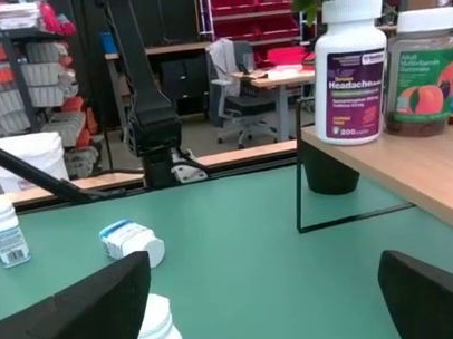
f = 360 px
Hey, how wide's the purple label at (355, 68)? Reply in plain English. Probably around 1.9 inches.
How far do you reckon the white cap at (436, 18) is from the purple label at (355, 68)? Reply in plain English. Around 3.4 inches.
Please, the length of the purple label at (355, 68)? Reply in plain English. About 3.0 inches, I think.
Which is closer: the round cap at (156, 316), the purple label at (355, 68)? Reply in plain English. The round cap is closer.
